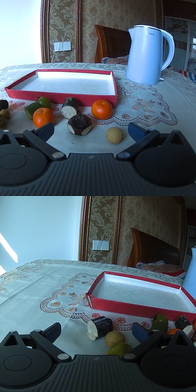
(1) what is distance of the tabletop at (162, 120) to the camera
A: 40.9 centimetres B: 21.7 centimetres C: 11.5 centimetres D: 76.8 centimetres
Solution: B
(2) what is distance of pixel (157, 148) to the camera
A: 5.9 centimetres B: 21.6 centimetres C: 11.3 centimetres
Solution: A
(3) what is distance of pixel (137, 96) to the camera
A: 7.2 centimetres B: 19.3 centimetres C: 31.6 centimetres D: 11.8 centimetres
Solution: C
